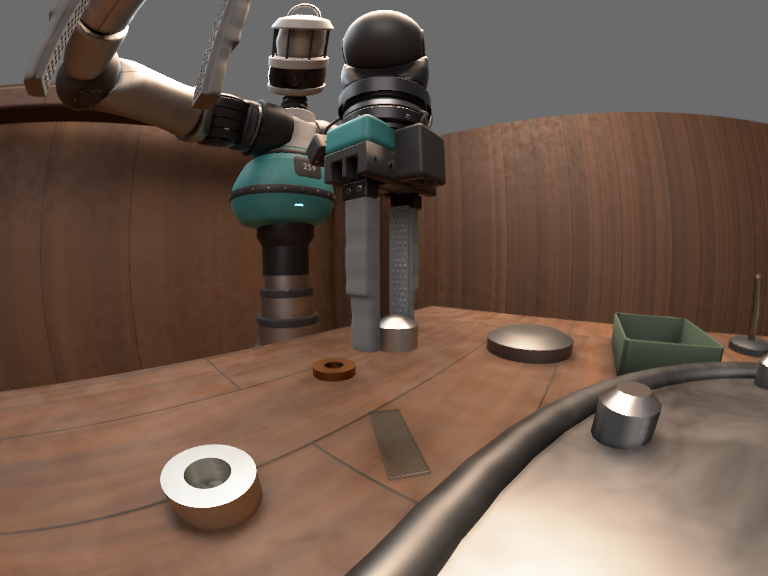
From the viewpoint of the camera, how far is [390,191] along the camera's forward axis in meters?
0.212

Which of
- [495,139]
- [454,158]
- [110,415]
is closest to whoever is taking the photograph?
[110,415]

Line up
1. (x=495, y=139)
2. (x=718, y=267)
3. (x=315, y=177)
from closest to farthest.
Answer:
(x=315, y=177) → (x=718, y=267) → (x=495, y=139)

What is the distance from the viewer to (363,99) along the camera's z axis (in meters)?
0.171

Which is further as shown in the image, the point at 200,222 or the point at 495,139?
the point at 495,139

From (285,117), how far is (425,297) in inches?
84.00

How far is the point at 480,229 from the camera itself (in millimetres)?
2147

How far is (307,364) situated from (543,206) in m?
2.009

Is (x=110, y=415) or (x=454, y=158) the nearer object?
(x=110, y=415)

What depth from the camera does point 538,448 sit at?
0.111 m

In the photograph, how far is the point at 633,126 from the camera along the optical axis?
129.1 centimetres

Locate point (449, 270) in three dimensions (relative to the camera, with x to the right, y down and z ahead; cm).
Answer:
(52.4, -14.0, 234.9)

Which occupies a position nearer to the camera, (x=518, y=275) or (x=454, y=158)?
(x=518, y=275)

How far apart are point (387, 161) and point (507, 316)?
1.785ft

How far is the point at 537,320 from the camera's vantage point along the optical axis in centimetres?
57.0

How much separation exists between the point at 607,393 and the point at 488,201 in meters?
2.194

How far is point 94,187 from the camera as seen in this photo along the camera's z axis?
0.969 m

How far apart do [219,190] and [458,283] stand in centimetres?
184.4

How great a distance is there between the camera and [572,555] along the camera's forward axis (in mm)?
50

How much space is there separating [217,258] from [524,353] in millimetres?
1758

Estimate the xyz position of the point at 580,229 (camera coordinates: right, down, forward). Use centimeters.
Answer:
(130.9, -39.0, 166.6)

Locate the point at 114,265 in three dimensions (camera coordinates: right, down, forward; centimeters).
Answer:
(-142.1, -11.9, 111.8)

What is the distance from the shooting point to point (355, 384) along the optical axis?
29.2 centimetres
